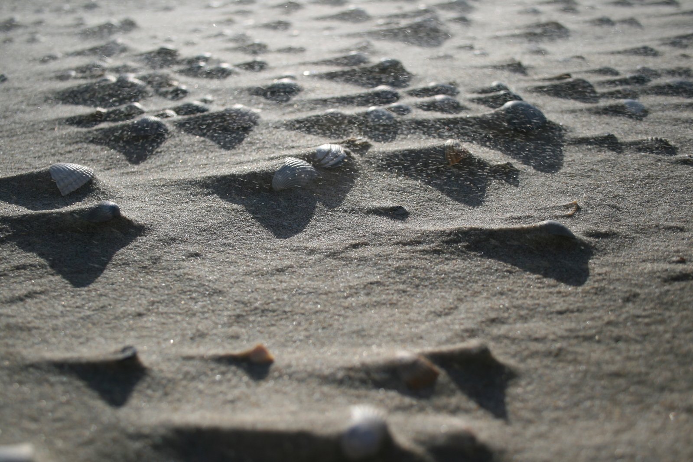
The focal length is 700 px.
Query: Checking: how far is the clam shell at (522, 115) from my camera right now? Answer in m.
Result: about 0.486 m
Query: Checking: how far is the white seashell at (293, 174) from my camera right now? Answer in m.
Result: about 0.424 m
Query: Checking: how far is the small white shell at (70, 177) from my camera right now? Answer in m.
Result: about 0.422 m
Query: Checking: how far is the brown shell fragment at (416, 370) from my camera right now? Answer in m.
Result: about 0.293 m
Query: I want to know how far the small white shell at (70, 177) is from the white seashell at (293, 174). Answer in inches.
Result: about 5.3 in
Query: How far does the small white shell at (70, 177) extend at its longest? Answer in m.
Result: about 0.026 m
